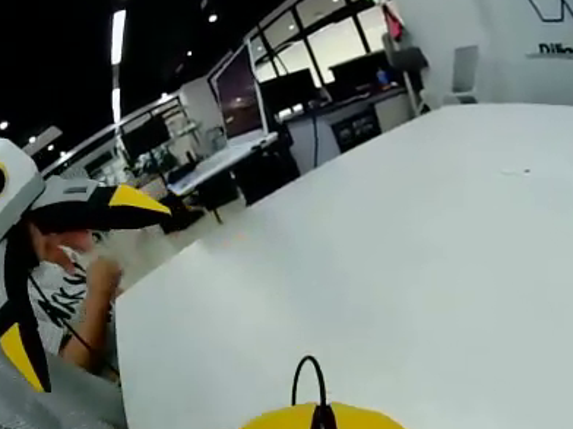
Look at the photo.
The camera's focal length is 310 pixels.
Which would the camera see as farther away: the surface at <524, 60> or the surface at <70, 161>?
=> the surface at <70, 161>
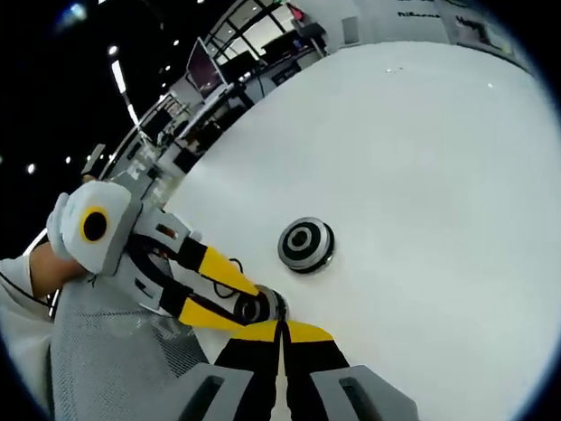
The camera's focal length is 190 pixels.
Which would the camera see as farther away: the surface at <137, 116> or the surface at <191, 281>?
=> the surface at <137, 116>
